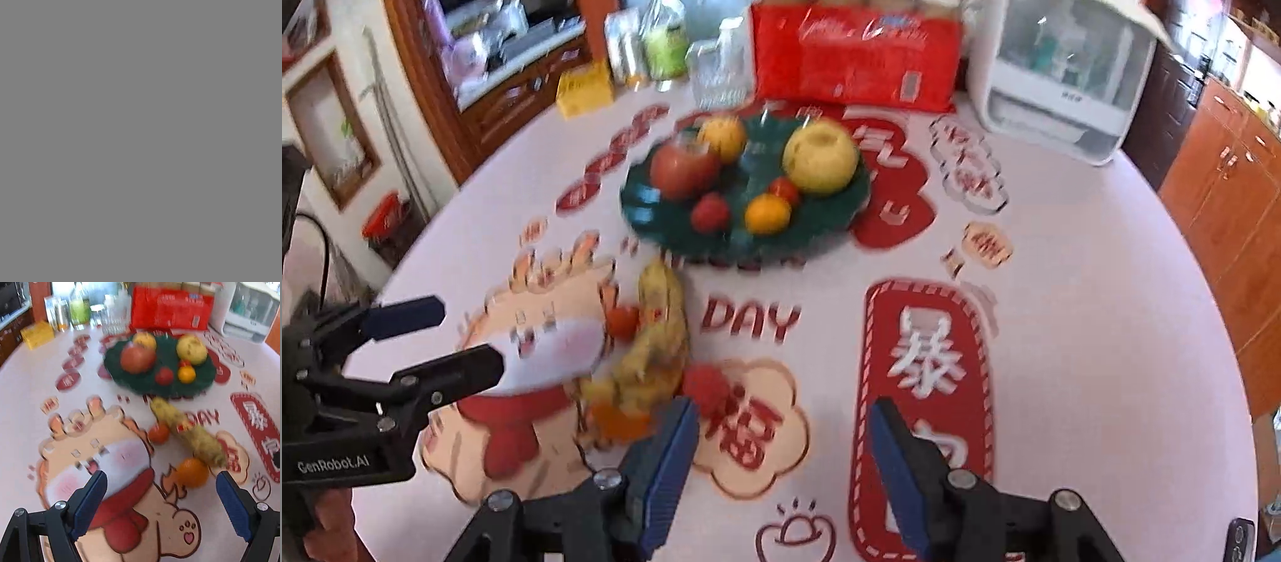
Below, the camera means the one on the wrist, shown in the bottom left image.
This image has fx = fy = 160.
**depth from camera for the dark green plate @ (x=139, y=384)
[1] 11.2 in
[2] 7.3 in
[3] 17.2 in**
1

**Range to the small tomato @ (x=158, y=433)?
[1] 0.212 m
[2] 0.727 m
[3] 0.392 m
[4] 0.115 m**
1

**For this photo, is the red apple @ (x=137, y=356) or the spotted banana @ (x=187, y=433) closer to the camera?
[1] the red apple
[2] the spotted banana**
2

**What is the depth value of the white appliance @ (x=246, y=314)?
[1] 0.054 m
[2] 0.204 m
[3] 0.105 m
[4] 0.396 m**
4

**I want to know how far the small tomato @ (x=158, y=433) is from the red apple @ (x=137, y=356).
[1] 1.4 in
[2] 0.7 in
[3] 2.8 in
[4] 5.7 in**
4

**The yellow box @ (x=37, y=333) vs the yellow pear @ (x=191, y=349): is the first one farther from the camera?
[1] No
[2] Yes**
2

